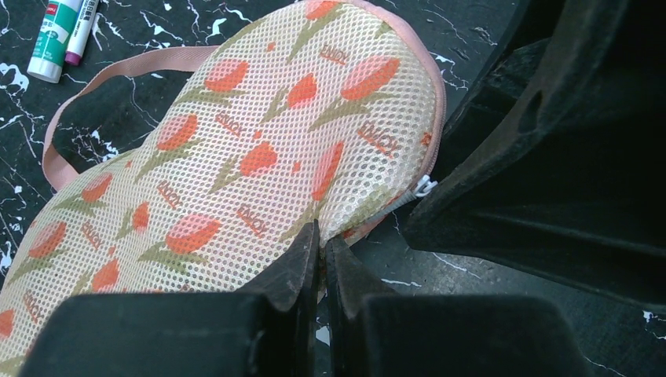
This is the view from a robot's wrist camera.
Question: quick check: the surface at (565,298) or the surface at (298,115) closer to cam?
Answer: Measured from the camera, the closer of the surface at (565,298) and the surface at (298,115) is the surface at (298,115).

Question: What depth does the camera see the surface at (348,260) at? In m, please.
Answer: From the viewpoint of this photo, the surface at (348,260) is 0.100 meters away.

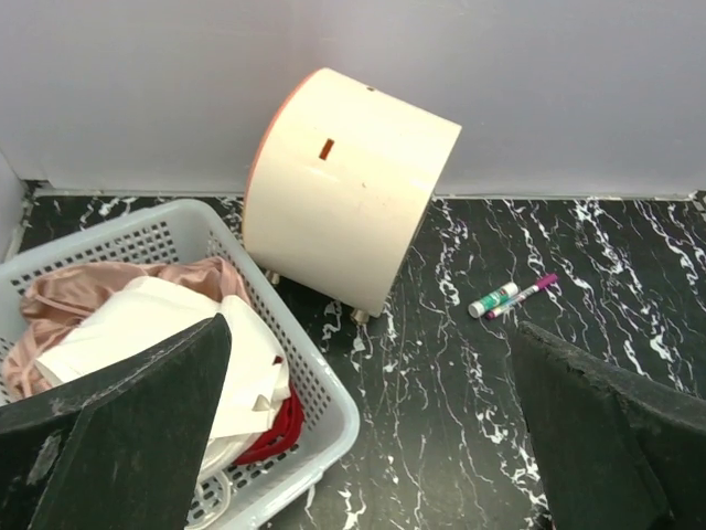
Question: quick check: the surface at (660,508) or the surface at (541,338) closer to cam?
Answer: Measured from the camera, the closer of the surface at (660,508) and the surface at (541,338) is the surface at (660,508).

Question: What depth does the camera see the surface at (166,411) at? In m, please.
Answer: From the viewpoint of this photo, the surface at (166,411) is 0.106 meters away.

